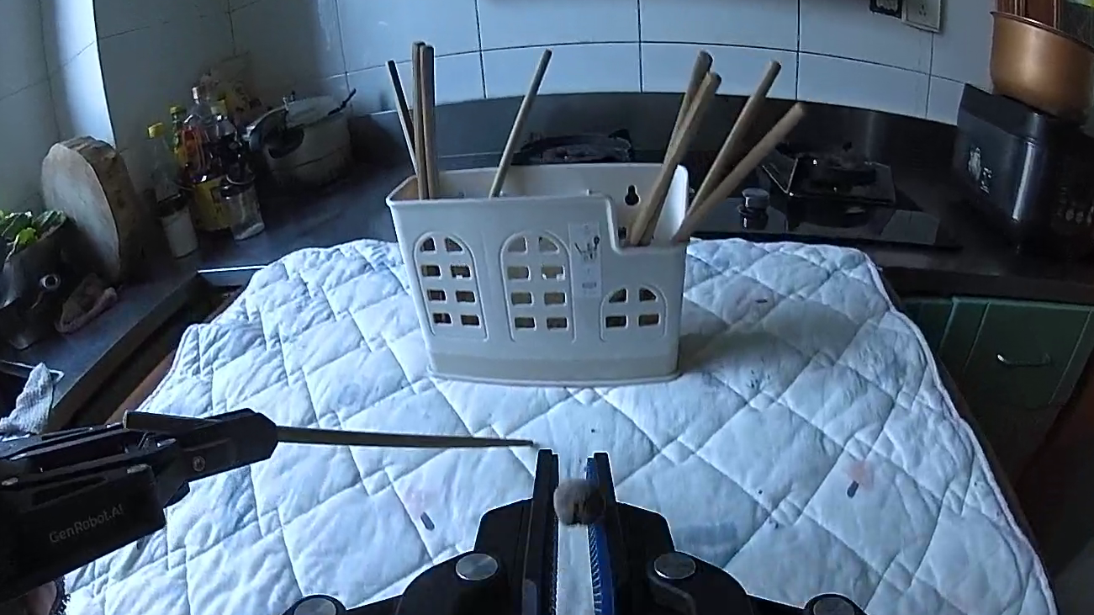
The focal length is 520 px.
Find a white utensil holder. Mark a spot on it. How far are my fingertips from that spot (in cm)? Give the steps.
Where the fingertips would meet: at (568, 481), depth ≈ 12.9 cm
White utensil holder: at (526, 287), depth ≈ 33.4 cm
Forward = object depth - fingertip depth = 33.4 - 12.9 = 20.5 cm
Right of the fingertips ≈ -2.5 cm
Down from the fingertips ≈ -6.9 cm
Total distance = √(forward² + right² + down²) = √(20.5² + (-2.5)² + (-6.9)²) = 21.8 cm
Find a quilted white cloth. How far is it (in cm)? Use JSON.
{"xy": [811, 458], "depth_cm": 29.5}
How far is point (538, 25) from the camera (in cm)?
91.3
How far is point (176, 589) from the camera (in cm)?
22.4
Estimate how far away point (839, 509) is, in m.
0.260
